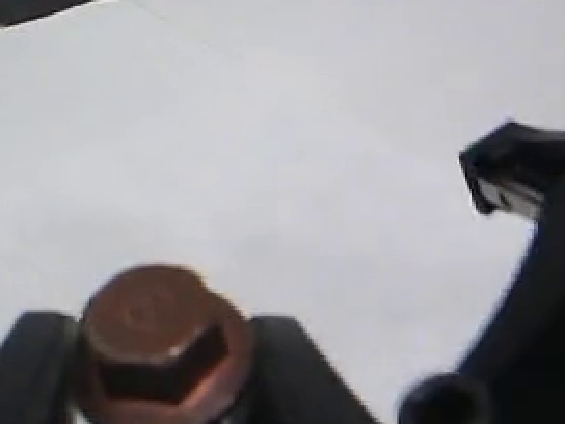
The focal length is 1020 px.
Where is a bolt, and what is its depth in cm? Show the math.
Pixel: (167, 348)
Edges: (79, 353), (252, 353)
Apparent span = 252 - 79 = 173 px
Physical span ≈ 1.8 cm
Depth = focal length × physical span / apparent span = 1020 × 1.8 / 173 = 10.6 cm
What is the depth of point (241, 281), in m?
0.60
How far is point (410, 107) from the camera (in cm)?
78.1
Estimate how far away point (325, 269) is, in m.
0.63
